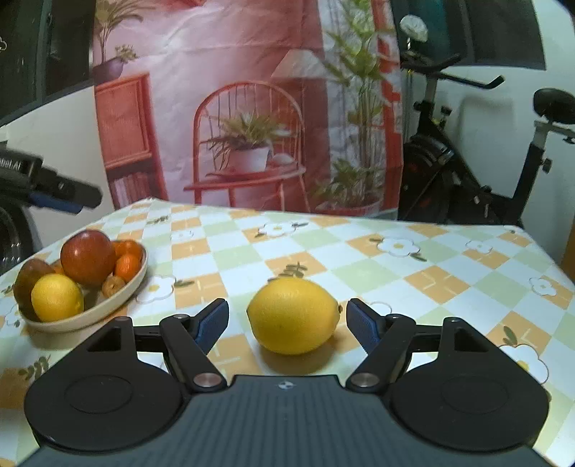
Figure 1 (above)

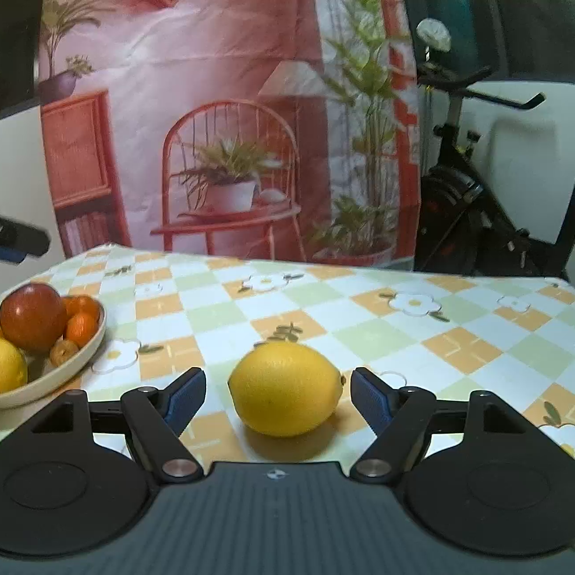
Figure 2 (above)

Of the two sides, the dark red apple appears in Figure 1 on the left.
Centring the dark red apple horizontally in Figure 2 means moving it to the right.
